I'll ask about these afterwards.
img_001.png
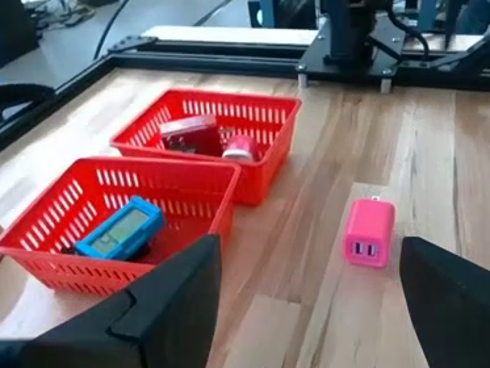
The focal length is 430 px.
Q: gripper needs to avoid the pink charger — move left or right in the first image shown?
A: left
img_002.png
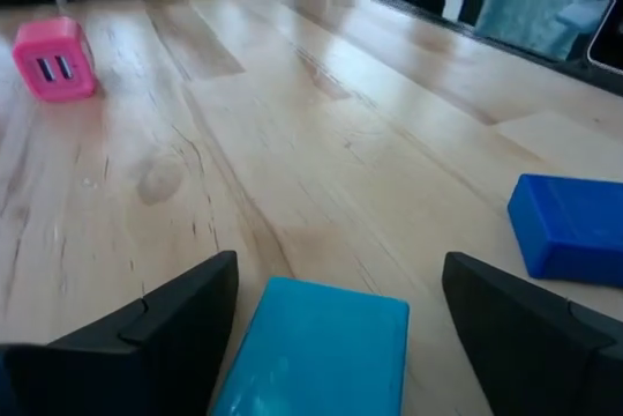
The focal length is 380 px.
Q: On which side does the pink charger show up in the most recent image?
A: left
